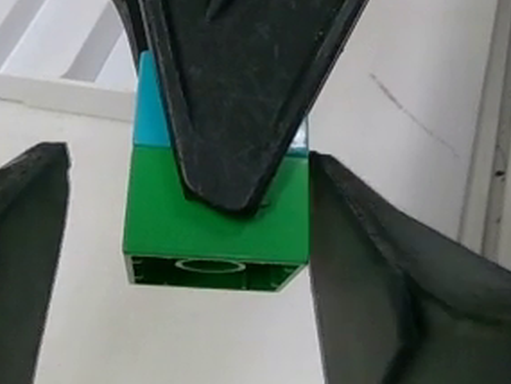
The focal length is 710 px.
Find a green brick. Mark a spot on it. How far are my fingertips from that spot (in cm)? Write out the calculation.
Where the fingertips would meet: at (181, 168), depth ≈ 14.9 cm
Green brick: at (180, 243), depth ≈ 11.9 cm
Forward = object depth - fingertip depth = 11.9 - 14.9 = -3.0 cm
Right of the fingertips ≈ 0.1 cm
Down from the fingertips ≈ 0.9 cm
Total distance = sqrt(forward^2 + right^2 + down^2) = sqrt((-3.0)^2 + 0.1^2 + 0.9^2) = 3.1 cm
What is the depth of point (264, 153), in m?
0.120
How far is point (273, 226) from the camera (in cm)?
12.0
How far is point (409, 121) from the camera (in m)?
0.526
